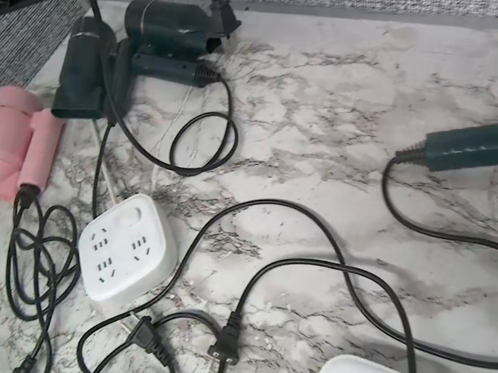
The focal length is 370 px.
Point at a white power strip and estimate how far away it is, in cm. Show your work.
Location: (127, 248)
Edges: (81, 279), (168, 226)
Size in the image = √((168 - 81)² + (279 - 226)²) = 102 px
Physical size ≈ 10.8 cm
Distance = focal length × physical size / size in the image = 370 × 10.8 / 102 = 39.2 cm
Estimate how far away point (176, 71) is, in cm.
51.0
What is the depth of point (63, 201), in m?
0.500
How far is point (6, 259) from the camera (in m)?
0.461
